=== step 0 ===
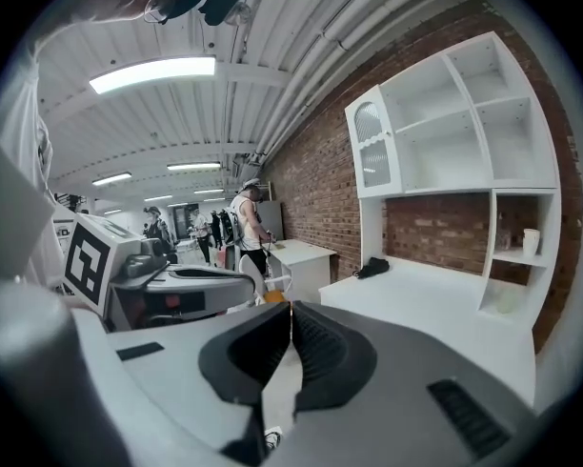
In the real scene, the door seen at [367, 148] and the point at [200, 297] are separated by 3.2ft, point to point.
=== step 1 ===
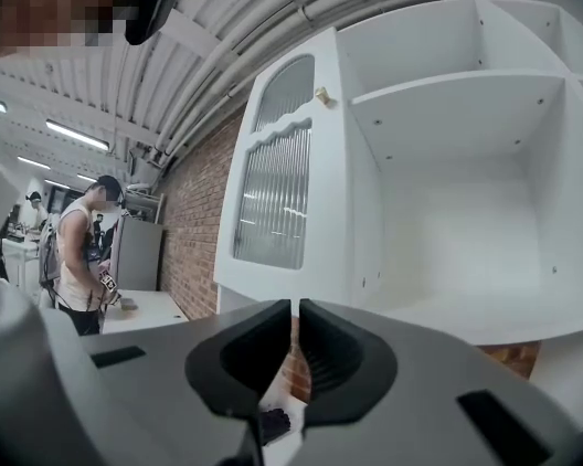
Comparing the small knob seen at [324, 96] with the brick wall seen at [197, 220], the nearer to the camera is the small knob.
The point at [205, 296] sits 3.3ft from the camera.
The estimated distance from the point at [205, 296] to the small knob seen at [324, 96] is 3.9ft.
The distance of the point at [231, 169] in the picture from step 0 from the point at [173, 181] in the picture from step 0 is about 5.7ft.
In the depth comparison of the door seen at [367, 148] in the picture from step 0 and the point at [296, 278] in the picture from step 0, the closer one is the door seen at [367, 148] in the picture from step 0.
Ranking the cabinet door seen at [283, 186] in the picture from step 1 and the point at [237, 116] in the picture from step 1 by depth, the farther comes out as the point at [237, 116] in the picture from step 1.
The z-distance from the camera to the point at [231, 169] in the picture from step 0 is 12.4ft.
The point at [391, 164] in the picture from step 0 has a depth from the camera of 2.0ft.
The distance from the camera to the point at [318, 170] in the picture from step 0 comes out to 5.5ft.
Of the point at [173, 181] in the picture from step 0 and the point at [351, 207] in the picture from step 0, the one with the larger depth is the point at [173, 181] in the picture from step 0.
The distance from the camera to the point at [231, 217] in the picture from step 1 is 1.1ft.
